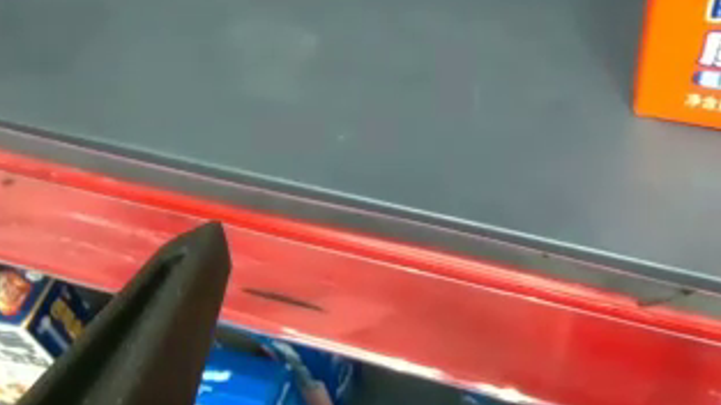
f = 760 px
The surface at (x=429, y=111) is more remote from the camera than the surface at (x=625, y=387) by 3.8 cm.
The surface at (x=35, y=205) is more remote from the camera than the surface at (x=560, y=150) by 3.9 cm.
The surface at (x=114, y=272) is more remote from the camera than the surface at (x=448, y=208) by 5.0 cm.
In this image, the depth of the surface at (x=524, y=58) is roughly 24.4 cm.
